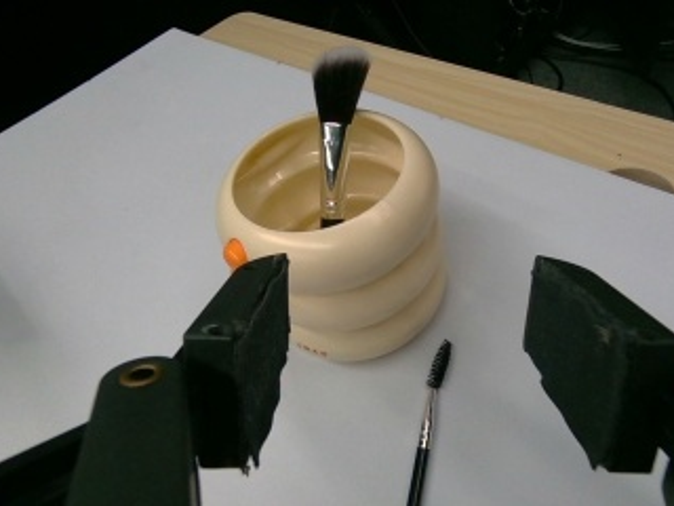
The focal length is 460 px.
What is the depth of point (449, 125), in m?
0.358
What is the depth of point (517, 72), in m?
1.482
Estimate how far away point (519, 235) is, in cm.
27.9
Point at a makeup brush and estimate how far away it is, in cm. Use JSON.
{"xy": [344, 64], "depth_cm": 20.5}
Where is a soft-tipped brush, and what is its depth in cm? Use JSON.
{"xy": [443, 355], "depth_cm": 23.6}
